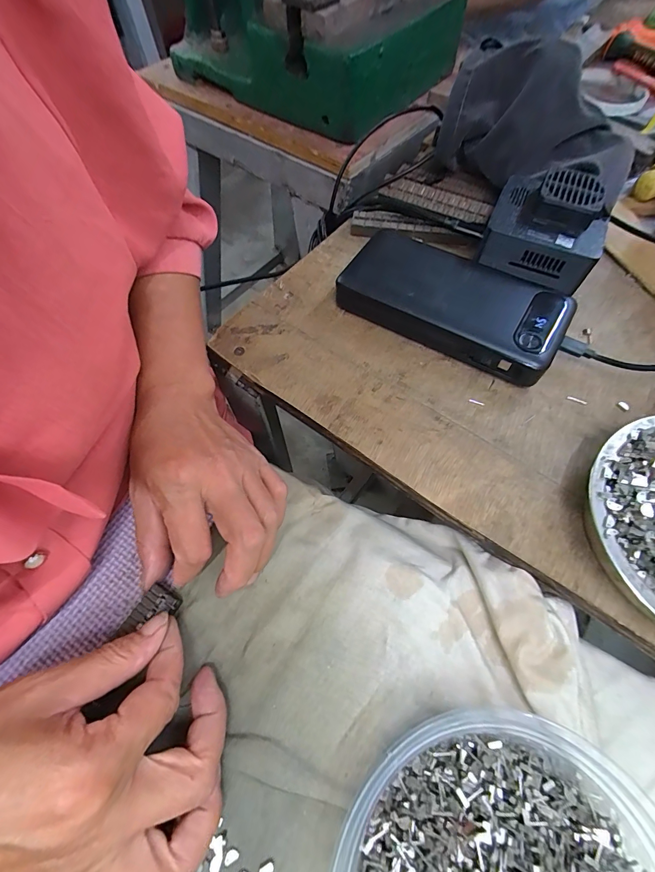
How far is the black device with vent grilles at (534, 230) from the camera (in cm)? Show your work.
Endpoints: (589, 164), (543, 288)
Real span ≈ 9.2 cm
Span in the image = √((589 - 543)² + (288 - 164)²) = 132 px
Focal length ≈ 380 px
Distance from the camera = focal length · real span / span in the image = 380 · 9.2 / 132 = 26.5 cm
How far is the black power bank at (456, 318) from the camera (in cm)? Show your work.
Endpoints: (350, 260), (558, 350)
Real span ≈ 16.2 cm
Span in the image = √((558 - 350)² + (350 - 260)²) = 227 px
Distance from the camera = focal length · real span / span in the image = 380 · 16.2 / 227 = 27.1 cm
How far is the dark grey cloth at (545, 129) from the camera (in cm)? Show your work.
Endpoints: (435, 148), (634, 150)
Real span ≈ 15.4 cm
Span in the image = √((634 - 435)² + (150 - 148)²) = 199 px
Distance from the camera = focal length · real span / span in the image = 380 · 15.4 / 199 = 29.4 cm
